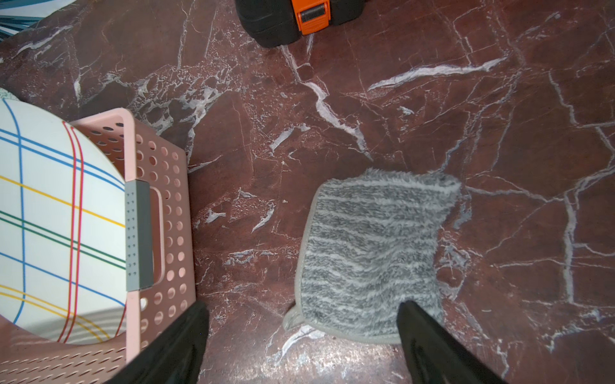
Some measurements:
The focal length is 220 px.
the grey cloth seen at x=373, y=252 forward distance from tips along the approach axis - 65 millimeters
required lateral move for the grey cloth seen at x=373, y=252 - right
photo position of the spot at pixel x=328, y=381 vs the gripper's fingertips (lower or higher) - lower
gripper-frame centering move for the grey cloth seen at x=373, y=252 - 53 millimeters to the right, 26 millimeters down
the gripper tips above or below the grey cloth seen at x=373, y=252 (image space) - below
